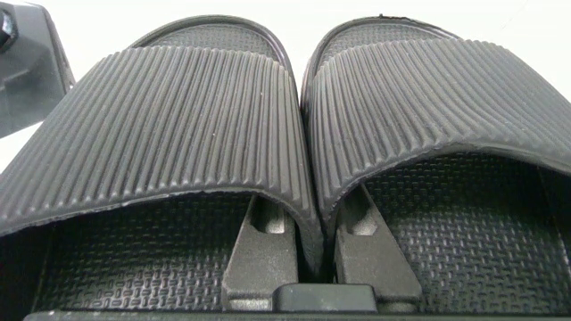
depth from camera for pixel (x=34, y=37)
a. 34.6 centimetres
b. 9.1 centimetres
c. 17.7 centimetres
a
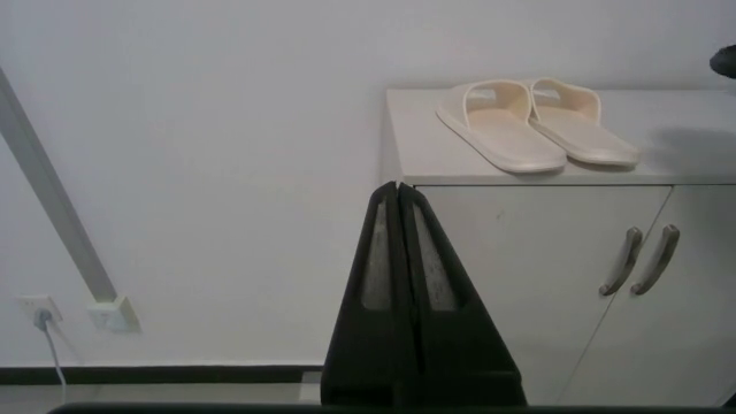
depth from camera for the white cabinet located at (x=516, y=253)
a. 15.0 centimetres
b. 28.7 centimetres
b
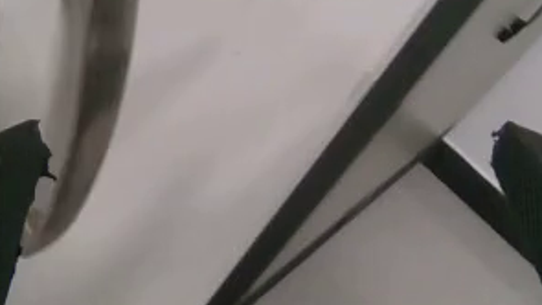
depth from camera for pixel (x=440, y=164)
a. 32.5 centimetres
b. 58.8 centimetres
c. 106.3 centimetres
c
